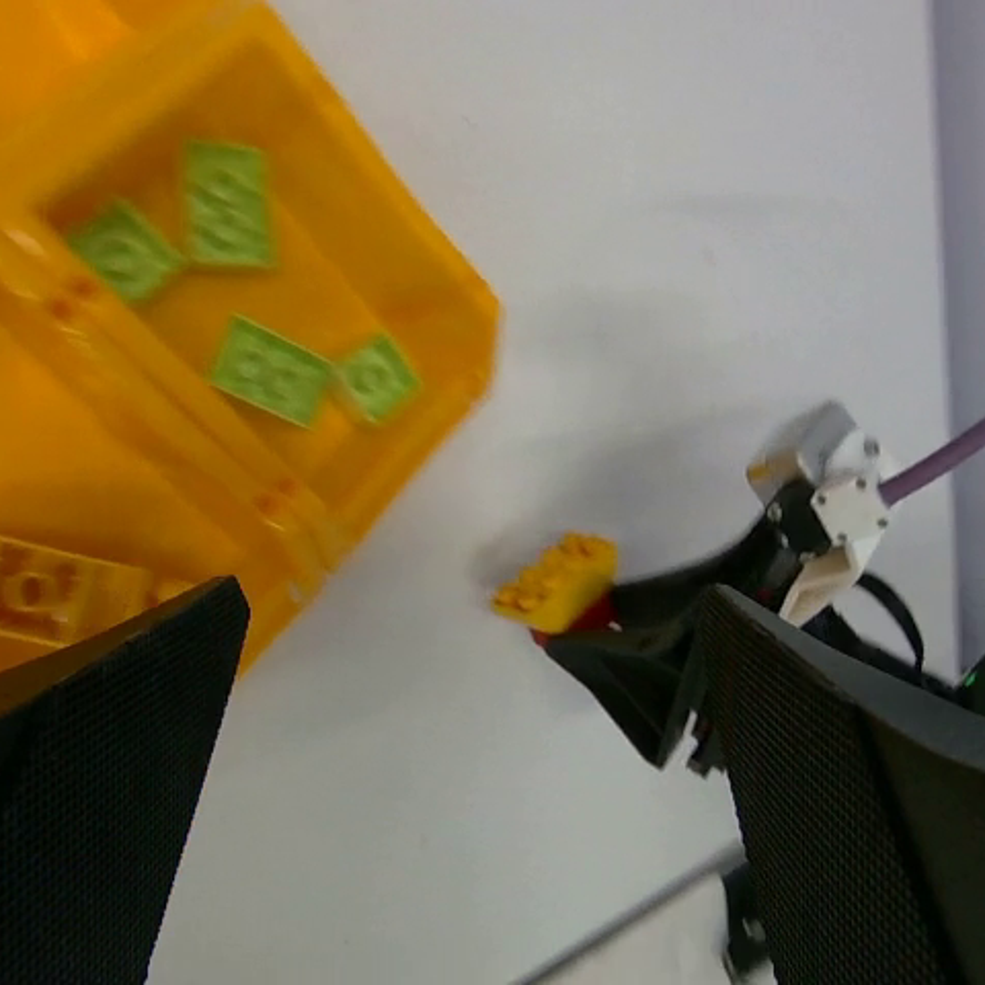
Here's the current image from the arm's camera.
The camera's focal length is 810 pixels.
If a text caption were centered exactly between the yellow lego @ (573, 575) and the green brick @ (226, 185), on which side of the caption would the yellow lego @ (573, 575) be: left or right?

right

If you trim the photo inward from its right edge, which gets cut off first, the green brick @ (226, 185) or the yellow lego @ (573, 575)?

the yellow lego

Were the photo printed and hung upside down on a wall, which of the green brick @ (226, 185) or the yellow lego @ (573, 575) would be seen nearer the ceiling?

the yellow lego

